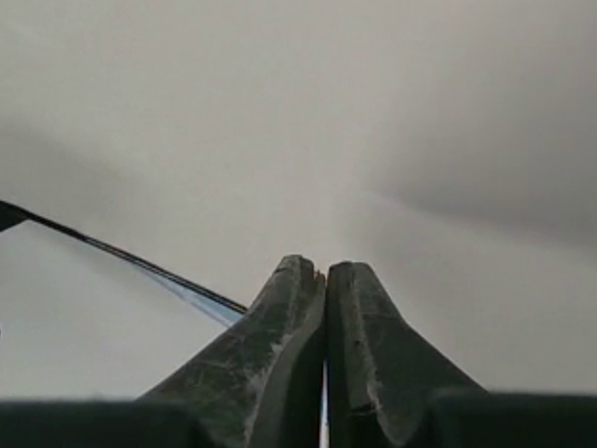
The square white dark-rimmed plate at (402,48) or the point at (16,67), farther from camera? point at (16,67)
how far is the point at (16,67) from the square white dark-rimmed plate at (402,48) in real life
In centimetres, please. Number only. 9.1
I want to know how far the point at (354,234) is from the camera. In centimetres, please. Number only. 17.8
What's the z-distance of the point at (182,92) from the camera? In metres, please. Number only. 0.172
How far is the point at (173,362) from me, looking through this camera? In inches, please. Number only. 11.8
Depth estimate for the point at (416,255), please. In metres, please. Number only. 0.175
